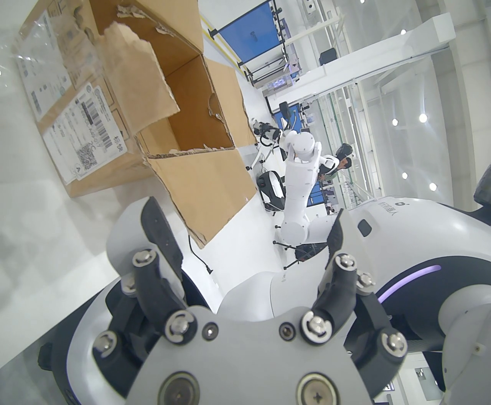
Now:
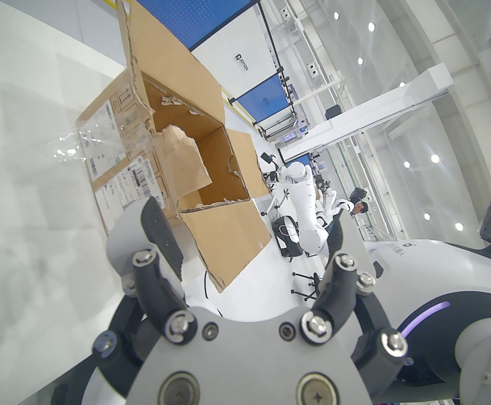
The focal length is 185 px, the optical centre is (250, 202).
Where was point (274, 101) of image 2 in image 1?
[263, 36]
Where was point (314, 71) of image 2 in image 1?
[311, 5]
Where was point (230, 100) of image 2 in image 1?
[211, 32]
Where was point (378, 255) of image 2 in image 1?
[366, 213]
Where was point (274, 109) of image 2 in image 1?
[263, 47]
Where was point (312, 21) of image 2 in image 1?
out of view
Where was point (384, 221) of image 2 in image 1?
[364, 178]
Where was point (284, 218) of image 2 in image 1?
[269, 173]
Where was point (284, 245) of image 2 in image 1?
[268, 200]
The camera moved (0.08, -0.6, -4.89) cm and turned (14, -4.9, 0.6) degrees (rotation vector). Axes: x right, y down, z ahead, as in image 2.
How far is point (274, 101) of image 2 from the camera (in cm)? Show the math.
In image 1: (263, 36)
Lens distortion: too large to triangulate
Depth ≈ 380.5 cm
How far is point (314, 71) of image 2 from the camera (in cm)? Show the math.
In image 1: (311, 5)
Lens distortion: too large to triangulate
Depth ≈ 549.7 cm
